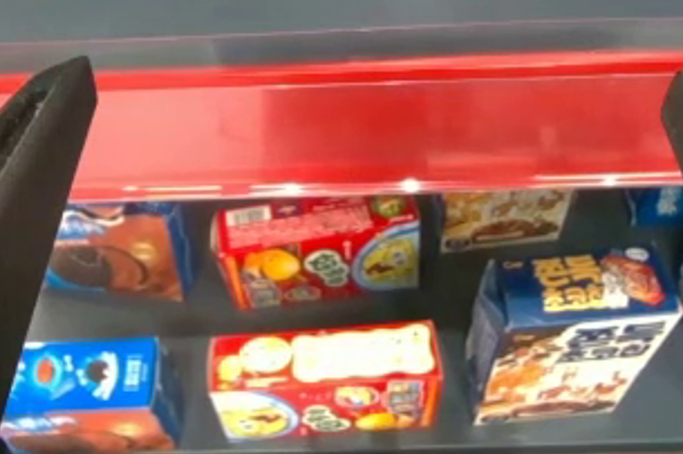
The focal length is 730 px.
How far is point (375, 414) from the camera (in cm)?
47.7
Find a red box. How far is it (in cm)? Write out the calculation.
Location: (348, 379)
Edges: (209, 390), (441, 373)
Size in the image = √((441 − 209)² + (390 − 373)²) = 233 px
Actual size ≈ 14.4 cm
Depth = focal length × actual size ÷ size in the image = 730 × 14.4 ÷ 233 = 45.1 cm
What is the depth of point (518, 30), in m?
0.201
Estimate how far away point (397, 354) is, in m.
0.455
